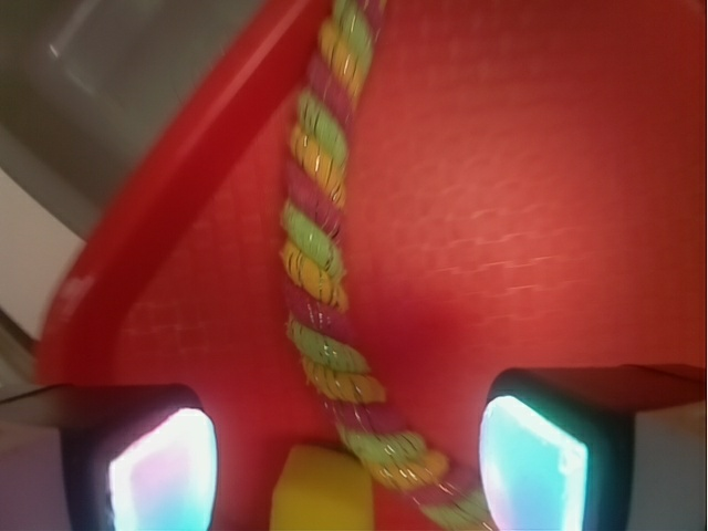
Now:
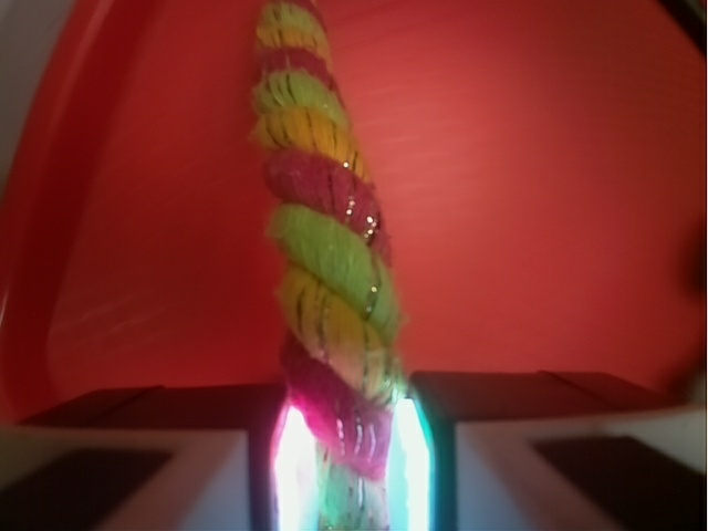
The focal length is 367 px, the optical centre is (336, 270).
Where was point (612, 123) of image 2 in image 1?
out of view
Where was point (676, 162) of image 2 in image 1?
out of view
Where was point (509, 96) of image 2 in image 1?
[683, 205]
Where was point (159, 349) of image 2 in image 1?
[241, 372]
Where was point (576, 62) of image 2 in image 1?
out of view
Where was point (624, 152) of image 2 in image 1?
out of view
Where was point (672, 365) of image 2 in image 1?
out of view
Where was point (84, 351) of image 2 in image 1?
[164, 349]
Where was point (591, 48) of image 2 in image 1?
out of view
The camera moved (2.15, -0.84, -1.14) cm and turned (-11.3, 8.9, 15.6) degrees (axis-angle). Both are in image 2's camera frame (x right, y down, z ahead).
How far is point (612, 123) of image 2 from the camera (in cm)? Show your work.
Match in image 1: out of view, so can't triangulate
Depth ≈ 13.2 cm
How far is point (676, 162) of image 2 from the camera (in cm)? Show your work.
Match in image 1: out of view, so can't triangulate
Depth ≈ 14.1 cm
